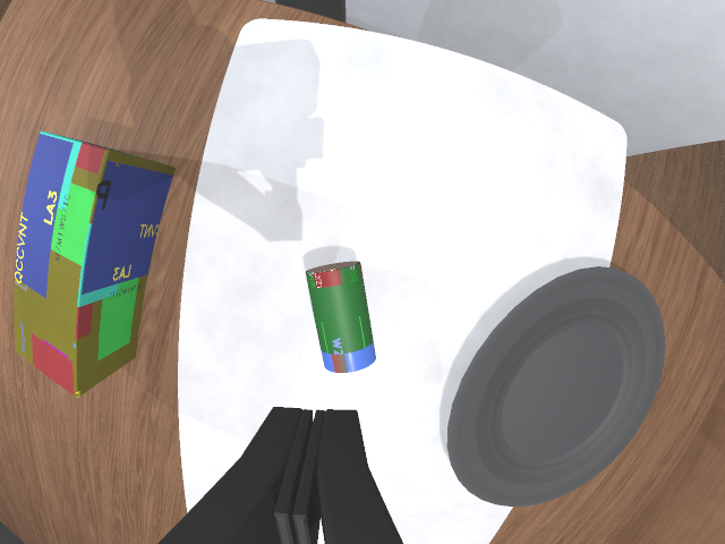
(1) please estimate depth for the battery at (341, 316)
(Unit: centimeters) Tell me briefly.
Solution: Close to 18.6 cm.
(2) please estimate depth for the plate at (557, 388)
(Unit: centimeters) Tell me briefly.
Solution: Close to 23.0 cm.
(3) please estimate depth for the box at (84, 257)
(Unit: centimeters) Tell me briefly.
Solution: Close to 13.6 cm.
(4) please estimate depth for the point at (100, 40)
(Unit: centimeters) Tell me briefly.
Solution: Close to 18.1 cm.
